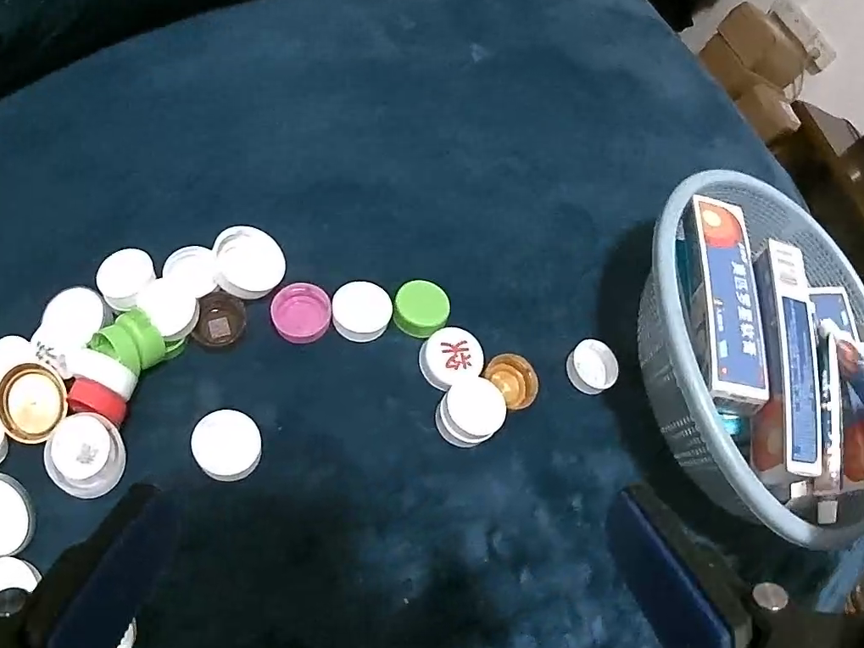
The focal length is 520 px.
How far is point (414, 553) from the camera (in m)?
0.23
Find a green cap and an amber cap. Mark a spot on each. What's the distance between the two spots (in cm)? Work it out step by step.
Green cap: pixel (422, 309), depth ≈ 27.3 cm
Amber cap: pixel (510, 381), depth ≈ 26.9 cm
Difference in the image plane ≈ 6.0 cm
Depth difference = 27.3 - 26.9 = 0.4 cm
Straight-line distance = √(difference in the image plane² + depth difference²) = √(6.0² + 0.4²) = 6.0 cm
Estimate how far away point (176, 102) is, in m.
0.32
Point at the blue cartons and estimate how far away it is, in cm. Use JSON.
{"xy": [727, 311], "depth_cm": 23.0}
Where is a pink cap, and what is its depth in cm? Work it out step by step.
Position in the image: (301, 311)
Opposite edges: (270, 313), (331, 313)
Size in the image = 331 - 270 = 61 px
Physical size ≈ 3.2 cm
Distance = focal length × physical size / size in the image = 520 × 3.2 / 61 = 27.3 cm
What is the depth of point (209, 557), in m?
0.21
